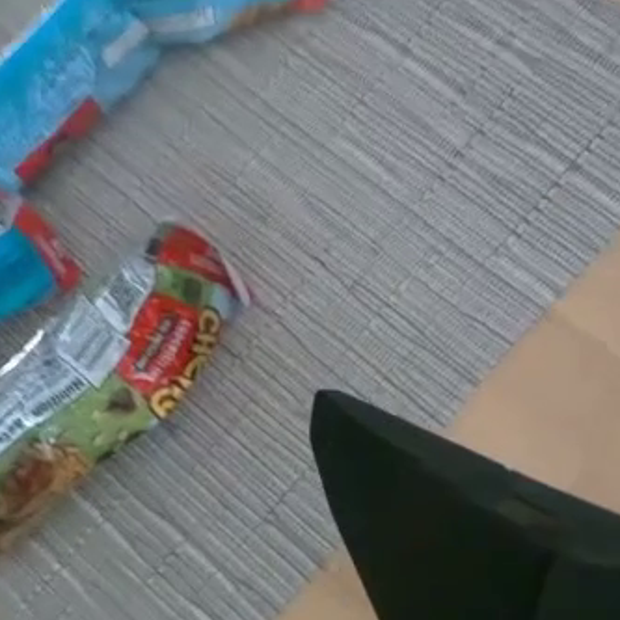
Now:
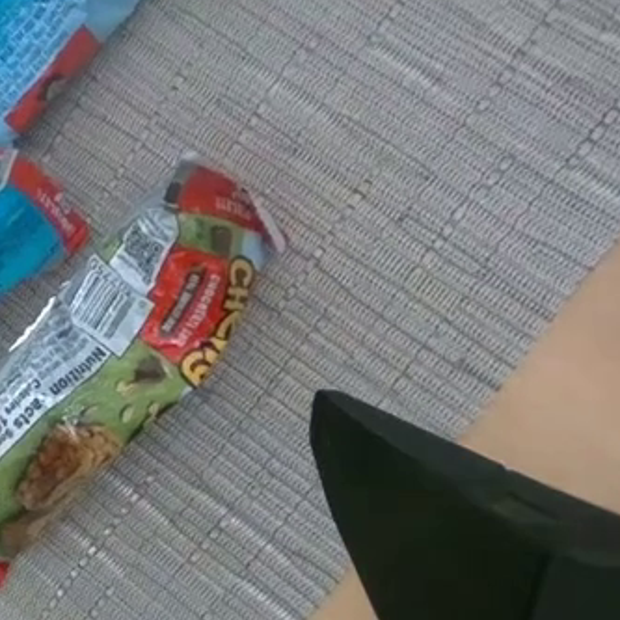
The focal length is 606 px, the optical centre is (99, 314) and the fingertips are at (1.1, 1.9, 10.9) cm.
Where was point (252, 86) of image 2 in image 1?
[232, 161]
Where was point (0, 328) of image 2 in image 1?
out of view
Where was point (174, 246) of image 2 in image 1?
[151, 293]
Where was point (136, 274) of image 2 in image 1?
[117, 315]
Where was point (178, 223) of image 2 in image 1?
[156, 273]
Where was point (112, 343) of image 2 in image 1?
[91, 374]
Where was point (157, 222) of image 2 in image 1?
[138, 271]
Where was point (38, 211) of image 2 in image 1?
[36, 252]
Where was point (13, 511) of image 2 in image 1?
out of view
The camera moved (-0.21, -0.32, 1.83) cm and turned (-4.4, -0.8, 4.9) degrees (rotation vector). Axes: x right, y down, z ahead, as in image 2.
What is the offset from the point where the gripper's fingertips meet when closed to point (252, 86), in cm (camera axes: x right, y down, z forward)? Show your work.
In image 1: (232, 161)
Lens distortion: small
Corrected for the turn = (232, 161) rotated by (4.4, 0.8, -4.9) degrees = (228, 98)
Disparity in x = 228 − 252 = -24 px
Pixels from centre = 228 − 99 = 129 px
Depth = (focal length × move right − pixels from centre × move ahead) ÷ disparity = (606 × (-0.21) − 129 × 1.83) ÷ (-24) = (-127.26 − 236.07) ÷ (-24) = -363.33 ÷ (-24) = 15.1 cm
Right of the camera = (x − centre x) × depth ÷ focal length = (252 − 99) × 15.1 ÷ 606 = 3.8 cm
Down from the camera = (y − centre y) × depth ÷ focal length = (86 − 314) × 15.1 ÷ 606 = -5.7 cm
Offset = (right, down, depth) − fingertips = (3.8, -5.7, 15.1) − (1.1, 1.9, 10.9) = (2.7, -7.6, 4.2) cm
Between the fingers? no
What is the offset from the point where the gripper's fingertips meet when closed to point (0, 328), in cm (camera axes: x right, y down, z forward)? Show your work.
In image 1: out of view, so can't triangulate
Depth ≈ 17.2 cm
Right of the camera = (x − centre x) × depth ÷ focal length = (0 − 99) × 17.2 ÷ 606 = -2.8 cm
Down from the camera = (y − centre y) × depth ÷ focal length = (328 − 314) × 17.2 ÷ 606 = 0.4 cm
Offset = (right, down, depth) − fingertips = (-2.8, 0.4, 17.2) − (1.1, 1.9, 10.9) = (-3.9, -1.5, 6.3) cm
Between the fingers? no
